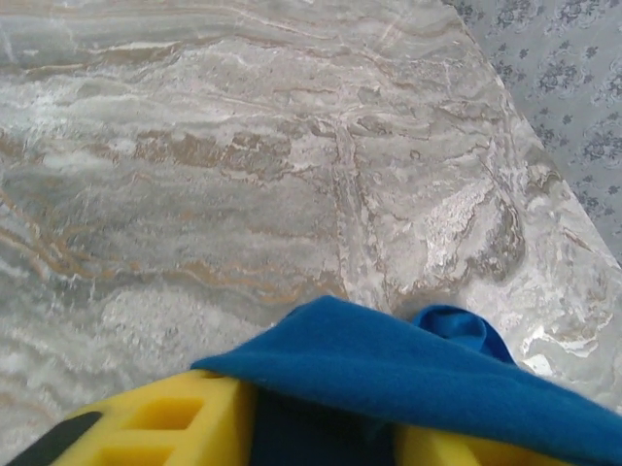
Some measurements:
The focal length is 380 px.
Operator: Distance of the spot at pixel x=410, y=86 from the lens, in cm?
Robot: The camera is 42.6 cm from the spot at pixel x=410, y=86.
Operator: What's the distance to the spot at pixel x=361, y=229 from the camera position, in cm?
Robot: I'd say 32.4 cm.
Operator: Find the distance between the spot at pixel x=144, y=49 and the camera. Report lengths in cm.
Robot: It's roughly 29.7 cm from the lens.
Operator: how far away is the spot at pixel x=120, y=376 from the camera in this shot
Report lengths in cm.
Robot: The depth is 21.4 cm.
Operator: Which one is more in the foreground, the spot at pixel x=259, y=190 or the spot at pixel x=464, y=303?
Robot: The spot at pixel x=259, y=190 is nearer.
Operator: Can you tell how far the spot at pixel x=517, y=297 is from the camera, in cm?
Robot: Depth: 37.7 cm.
